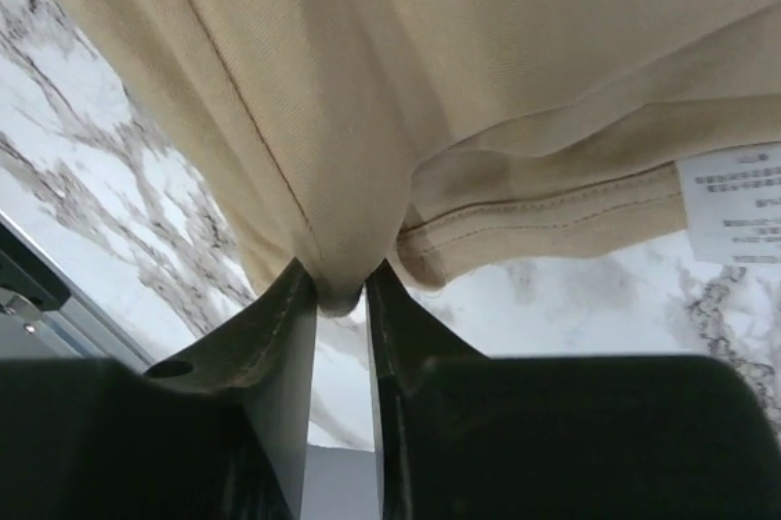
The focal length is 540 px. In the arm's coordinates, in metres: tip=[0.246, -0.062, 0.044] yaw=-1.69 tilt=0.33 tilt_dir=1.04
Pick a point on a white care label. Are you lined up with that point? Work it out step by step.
White care label: at (741, 194)
Where the gripper would land: (341, 262)
Offset right in the picture ~ 0.096 m
Offset up in the picture ~ 0.023 m
Picture right, in the arm's axes = (cos(yaw), sin(yaw)) = (cos(-1.69), sin(-1.69)) = (-0.119, -0.993)
Picture up, in the arm's axes = (-sin(yaw), cos(yaw)) = (0.993, -0.119)
Move = offset right * picture right + offset up * picture up = 0.096 * (-0.119, -0.993) + 0.023 * (0.993, -0.119) = (0.011, -0.098) m
Goal = tip + move = (0.246, -0.062) + (0.011, -0.098) = (0.257, -0.160) m
Distance to move = sqrt(0.011**2 + (-0.098)**2) = 0.099 m
Lined up (within 0.02 m)? 0.099 >= 0.02, so no
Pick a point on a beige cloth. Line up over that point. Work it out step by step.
Beige cloth: at (449, 64)
Where the gripper would land: (341, 262)
Offset right in the picture ~ 0.020 m
Offset up in the picture ~ 0.051 m
Picture right, in the arm's axes = (cos(yaw), sin(yaw)) = (cos(-1.69), sin(-1.69)) = (-0.119, -0.993)
Picture up, in the arm's axes = (-sin(yaw), cos(yaw)) = (0.993, -0.119)
Move = offset right * picture right + offset up * picture up = 0.020 * (-0.119, -0.993) + 0.051 * (0.993, -0.119) = (0.048, -0.026) m
Goal = tip + move = (0.246, -0.062) + (0.048, -0.026) = (0.294, -0.088) m
Distance to move = sqrt(0.048**2 + (-0.026)**2) = 0.055 m
Lined up before moving (within 0.02 m)? 0.055 >= 0.02, so no
